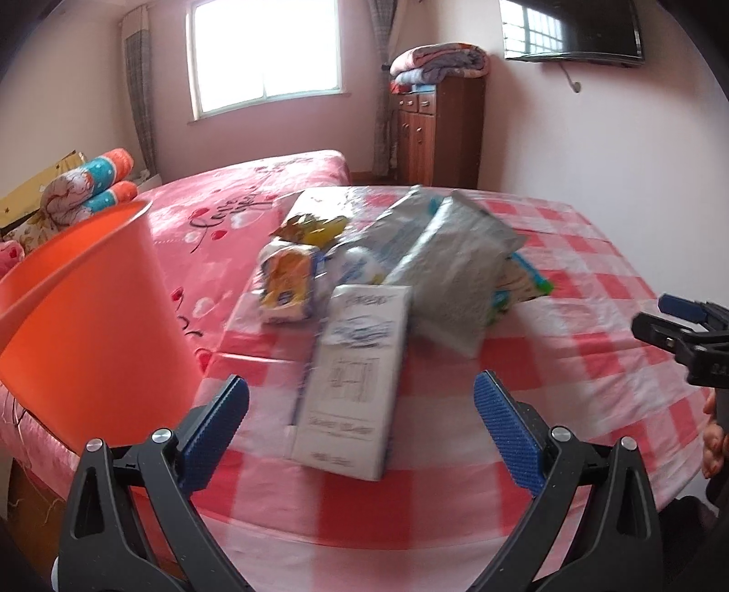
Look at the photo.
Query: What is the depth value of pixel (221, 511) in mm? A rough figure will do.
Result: 125mm
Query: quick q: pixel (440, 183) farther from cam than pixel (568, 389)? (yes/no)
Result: Yes
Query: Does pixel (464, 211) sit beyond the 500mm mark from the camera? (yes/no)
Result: No
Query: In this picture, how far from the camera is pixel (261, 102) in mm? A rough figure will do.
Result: 1920mm
